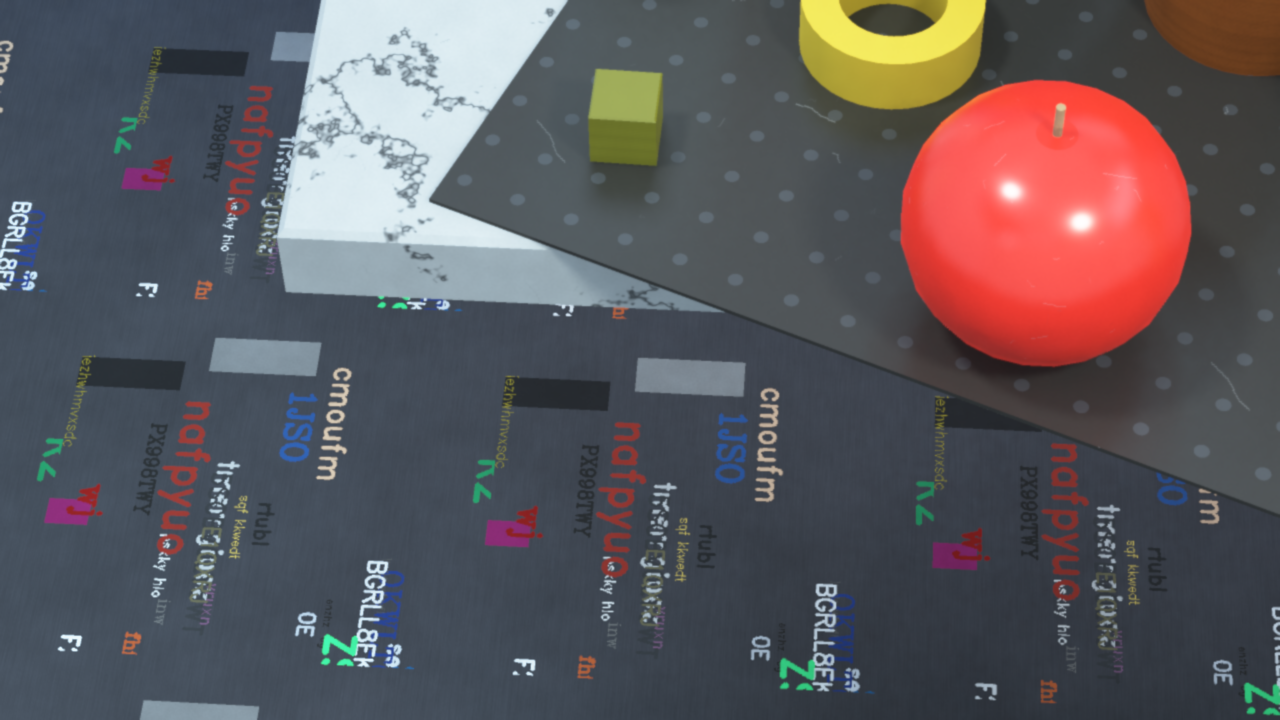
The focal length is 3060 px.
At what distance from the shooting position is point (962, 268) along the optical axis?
79.0 cm

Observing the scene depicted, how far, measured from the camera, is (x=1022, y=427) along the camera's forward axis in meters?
1.655

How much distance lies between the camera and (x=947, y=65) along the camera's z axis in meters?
0.882

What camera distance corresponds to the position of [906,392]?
5.481ft

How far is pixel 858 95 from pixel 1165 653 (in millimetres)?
743

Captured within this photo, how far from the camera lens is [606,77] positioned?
2.864ft

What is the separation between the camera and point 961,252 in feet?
2.589

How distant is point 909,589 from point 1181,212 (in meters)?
0.810

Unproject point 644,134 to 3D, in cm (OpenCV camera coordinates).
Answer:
(0.1, -6.4, 86.7)

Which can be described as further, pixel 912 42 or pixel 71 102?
pixel 71 102

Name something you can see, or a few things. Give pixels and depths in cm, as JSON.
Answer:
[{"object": "block", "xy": [626, 117], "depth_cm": 86.3}]

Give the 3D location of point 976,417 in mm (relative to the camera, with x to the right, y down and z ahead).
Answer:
(183, 31, 1660)

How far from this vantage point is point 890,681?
1.557 meters

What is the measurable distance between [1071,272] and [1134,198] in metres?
0.025

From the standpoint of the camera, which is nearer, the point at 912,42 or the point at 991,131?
the point at 991,131

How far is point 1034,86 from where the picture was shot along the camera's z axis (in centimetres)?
80.6

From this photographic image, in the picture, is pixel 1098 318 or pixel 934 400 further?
pixel 934 400

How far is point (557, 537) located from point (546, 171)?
0.753 m
